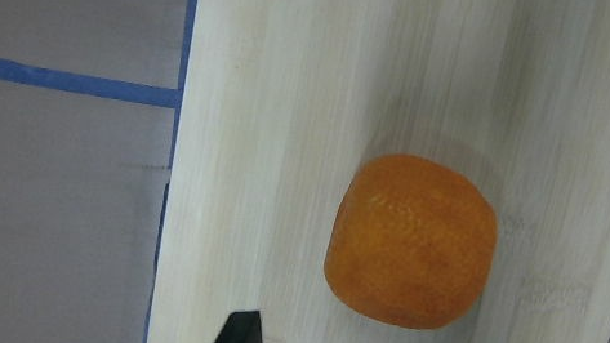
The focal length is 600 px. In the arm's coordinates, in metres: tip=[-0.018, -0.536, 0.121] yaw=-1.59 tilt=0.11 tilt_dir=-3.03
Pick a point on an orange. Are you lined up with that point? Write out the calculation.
Orange: pixel (410, 248)
Going straight down, the gripper lands at: (426, 248)
Offset right in the picture: about -0.005 m
Offset up in the picture: about 0.000 m
Picture right, in the arm's axes = (cos(yaw), sin(yaw)) = (cos(-1.59), sin(-1.59)) = (-0.019, -1.000)
Picture up, in the arm's axes = (-sin(yaw), cos(yaw)) = (1.000, -0.019)
Move = offset right * picture right + offset up * picture up = -0.005 * (-0.019, -1.000) + 0.000 * (1.000, -0.019) = (0.000, 0.005) m
New position = tip + move = (-0.018, -0.536) + (0.000, 0.005) = (-0.018, -0.531) m
Distance to move = sqrt(0.000^2 + 0.005^2) = 0.005 m
Lined up (within 0.02 m)? 0.005 < 0.02, so yes
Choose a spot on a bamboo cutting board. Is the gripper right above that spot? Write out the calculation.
Bamboo cutting board: pixel (344, 50)
Going straight down, the gripper lands at: (426, 248)
Offset right in the picture: about -0.030 m
Offset up in the picture: about 0.061 m
Picture right, in the arm's axes = (cos(yaw), sin(yaw)) = (cos(-1.59), sin(-1.59)) = (-0.019, -1.000)
Picture up, in the arm's axes = (-sin(yaw), cos(yaw)) = (1.000, -0.019)
Move = offset right * picture right + offset up * picture up = -0.030 * (-0.019, -1.000) + 0.061 * (1.000, -0.019) = (0.062, 0.029) m
New position = tip + move = (-0.018, -0.536) + (0.062, 0.029) = (0.044, -0.507) m
Distance to move = sqrt(0.062^2 + 0.029^2) = 0.068 m
Lined up (within 0.02 m)? 0.068 >= 0.02, so no
